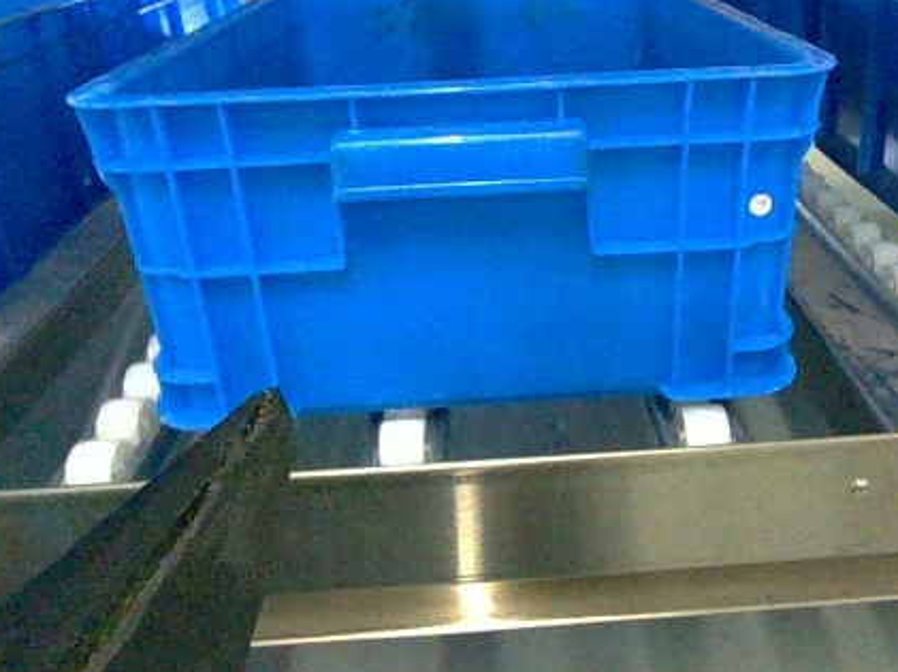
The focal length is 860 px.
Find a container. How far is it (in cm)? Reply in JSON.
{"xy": [440, 188], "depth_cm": 34.3}
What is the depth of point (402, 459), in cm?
39.8
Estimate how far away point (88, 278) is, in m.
0.546
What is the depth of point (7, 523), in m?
0.345
